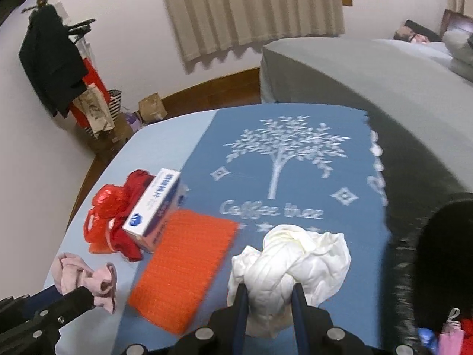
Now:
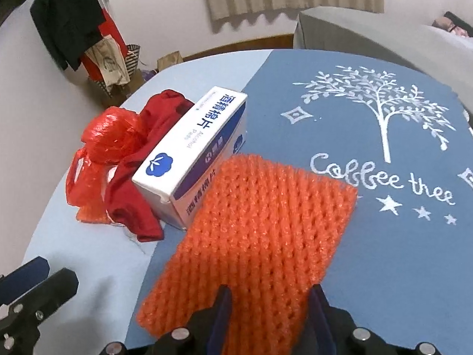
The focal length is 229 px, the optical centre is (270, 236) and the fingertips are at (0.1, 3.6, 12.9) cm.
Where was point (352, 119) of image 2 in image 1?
[256, 169]
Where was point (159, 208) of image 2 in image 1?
[138, 242]
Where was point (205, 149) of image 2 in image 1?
[157, 209]
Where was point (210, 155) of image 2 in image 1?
[161, 212]
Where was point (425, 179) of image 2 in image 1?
[299, 205]
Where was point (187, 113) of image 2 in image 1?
[147, 189]
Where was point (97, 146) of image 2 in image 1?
[101, 208]
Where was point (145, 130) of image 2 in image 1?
[127, 197]
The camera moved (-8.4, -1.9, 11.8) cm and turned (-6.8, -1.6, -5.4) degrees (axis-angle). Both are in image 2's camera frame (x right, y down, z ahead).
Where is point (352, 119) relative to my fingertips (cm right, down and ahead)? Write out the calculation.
Same point in image 1: (256, 169)
Lens distortion: too large to triangulate
Estimated depth ~ 20.0 cm
Right of the camera ~ 8.3 cm
Down from the camera ~ -11.8 cm
Offset = (right, down, depth) - fingertips = (8.3, -11.8, 20.0) - (0.1, 3.6, 12.9) = (8.2, -15.4, 7.1) cm
Would closing now pinch that exact spot? no
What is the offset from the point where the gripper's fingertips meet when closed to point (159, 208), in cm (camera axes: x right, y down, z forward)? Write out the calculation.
Same point in image 1: (138, 242)
Lens distortion: too large to triangulate
Estimated depth ~ 13.9 cm
Right of the camera ~ -7.4 cm
Down from the camera ~ -1.9 cm
Offset = (right, down, depth) - fingertips = (-7.4, -1.9, 13.9) - (0.1, 3.6, 12.9) = (-7.5, -5.5, 1.0) cm
Would closing now pinch that exact spot? no
